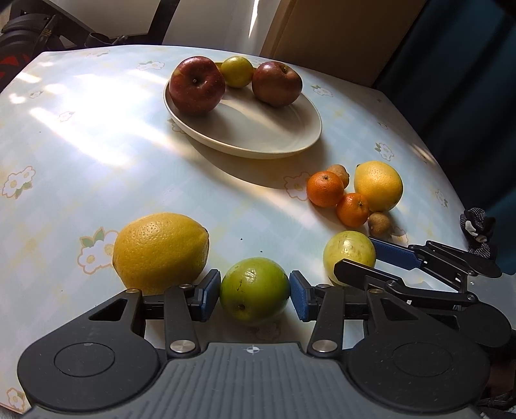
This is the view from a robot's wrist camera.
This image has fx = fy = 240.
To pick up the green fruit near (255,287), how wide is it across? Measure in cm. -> Somewhere near 4.0 cm.
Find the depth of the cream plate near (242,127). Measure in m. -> 0.263 m from the camera.
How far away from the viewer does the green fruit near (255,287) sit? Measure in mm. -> The depth is 125 mm.
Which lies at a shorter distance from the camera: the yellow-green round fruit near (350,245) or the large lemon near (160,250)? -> That would be the large lemon.
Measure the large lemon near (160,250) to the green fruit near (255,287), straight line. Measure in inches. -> The distance is about 2.2 in.
